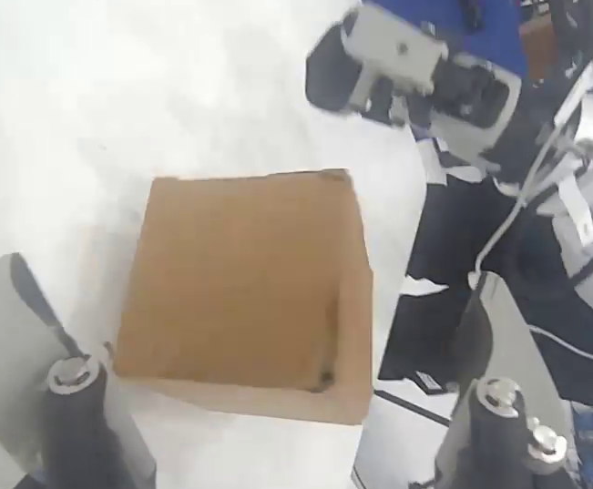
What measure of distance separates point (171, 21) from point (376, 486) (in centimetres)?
186.6

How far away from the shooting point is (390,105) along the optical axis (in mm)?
292

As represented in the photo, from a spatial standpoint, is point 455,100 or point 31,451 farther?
point 455,100

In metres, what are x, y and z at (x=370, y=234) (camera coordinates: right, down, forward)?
(0.072, -0.010, 0.429)

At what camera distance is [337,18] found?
46.3 centimetres

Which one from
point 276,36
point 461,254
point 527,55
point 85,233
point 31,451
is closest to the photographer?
point 31,451

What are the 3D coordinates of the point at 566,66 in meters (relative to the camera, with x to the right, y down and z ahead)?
(0.158, -0.104, 0.255)

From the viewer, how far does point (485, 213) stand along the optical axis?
86.1 centimetres

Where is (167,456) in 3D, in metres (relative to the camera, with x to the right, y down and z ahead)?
(-0.059, 0.097, 0.192)

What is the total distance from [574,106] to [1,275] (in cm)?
27.0

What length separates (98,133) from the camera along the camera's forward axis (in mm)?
201

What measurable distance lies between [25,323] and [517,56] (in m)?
0.735

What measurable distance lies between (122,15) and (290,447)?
10.30 inches

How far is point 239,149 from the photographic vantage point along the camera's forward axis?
0.284 m

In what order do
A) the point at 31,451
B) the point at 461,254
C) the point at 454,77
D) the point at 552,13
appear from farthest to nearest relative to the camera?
the point at 461,254 > the point at 552,13 > the point at 454,77 > the point at 31,451

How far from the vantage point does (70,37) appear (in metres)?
0.199

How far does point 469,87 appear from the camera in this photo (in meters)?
0.214

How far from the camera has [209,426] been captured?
0.216m

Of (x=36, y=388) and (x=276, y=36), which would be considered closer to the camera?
(x=36, y=388)

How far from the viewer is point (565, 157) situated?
0.242 metres

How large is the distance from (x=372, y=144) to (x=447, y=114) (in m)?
0.242

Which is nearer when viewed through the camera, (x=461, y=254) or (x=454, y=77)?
(x=454, y=77)

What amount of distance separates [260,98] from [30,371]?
0.891ft
